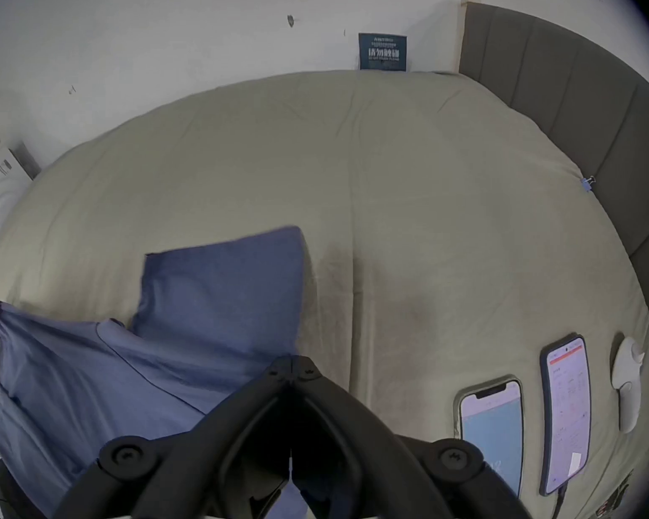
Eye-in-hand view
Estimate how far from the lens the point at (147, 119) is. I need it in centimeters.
52.5
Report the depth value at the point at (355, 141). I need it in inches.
12.9
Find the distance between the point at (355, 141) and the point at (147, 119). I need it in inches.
26.8
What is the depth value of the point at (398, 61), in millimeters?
664
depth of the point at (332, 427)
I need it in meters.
0.062
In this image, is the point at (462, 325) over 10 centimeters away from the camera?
yes
